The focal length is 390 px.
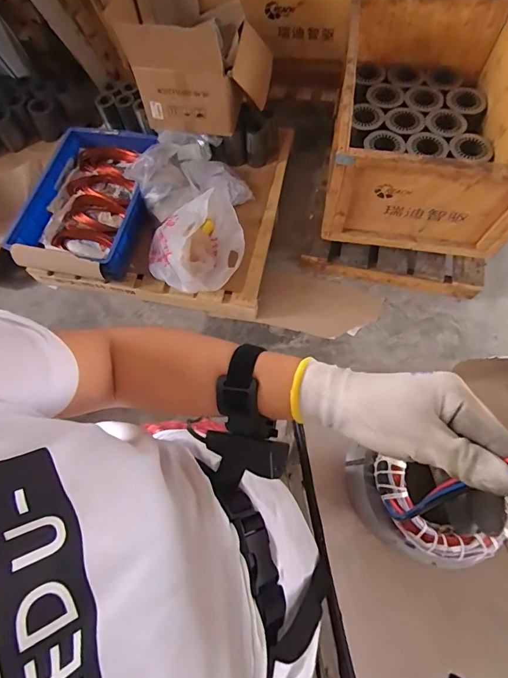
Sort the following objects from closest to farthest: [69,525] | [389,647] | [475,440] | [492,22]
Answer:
[69,525], [475,440], [389,647], [492,22]

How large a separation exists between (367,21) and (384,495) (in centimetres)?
178.0

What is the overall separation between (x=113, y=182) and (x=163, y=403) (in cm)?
155.2

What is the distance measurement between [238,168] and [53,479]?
67.83 inches

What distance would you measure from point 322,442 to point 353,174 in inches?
34.38

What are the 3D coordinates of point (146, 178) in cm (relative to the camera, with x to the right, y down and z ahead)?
(-43.3, -65.3, 150.9)

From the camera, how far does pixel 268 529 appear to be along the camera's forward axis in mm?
389

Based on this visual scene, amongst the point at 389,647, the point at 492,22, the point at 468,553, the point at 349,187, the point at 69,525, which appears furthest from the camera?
the point at 492,22

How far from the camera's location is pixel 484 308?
1.56m

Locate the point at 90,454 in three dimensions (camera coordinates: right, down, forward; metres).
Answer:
(-0.098, 0.067, 0.245)

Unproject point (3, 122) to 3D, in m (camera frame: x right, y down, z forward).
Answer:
(-1.121, -0.973, 1.640)

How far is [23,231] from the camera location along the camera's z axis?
160.2 centimetres

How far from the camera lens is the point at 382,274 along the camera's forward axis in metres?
1.58

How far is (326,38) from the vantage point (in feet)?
5.55

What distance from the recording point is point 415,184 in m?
1.15

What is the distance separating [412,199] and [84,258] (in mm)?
1169

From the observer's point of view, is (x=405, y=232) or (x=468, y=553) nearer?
(x=468, y=553)

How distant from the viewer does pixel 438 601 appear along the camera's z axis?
0.53 metres

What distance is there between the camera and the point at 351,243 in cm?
148.9

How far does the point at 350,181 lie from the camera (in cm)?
117.4

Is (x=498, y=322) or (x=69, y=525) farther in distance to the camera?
(x=498, y=322)

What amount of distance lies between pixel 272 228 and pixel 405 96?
2.591 ft

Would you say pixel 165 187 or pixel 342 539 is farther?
pixel 165 187
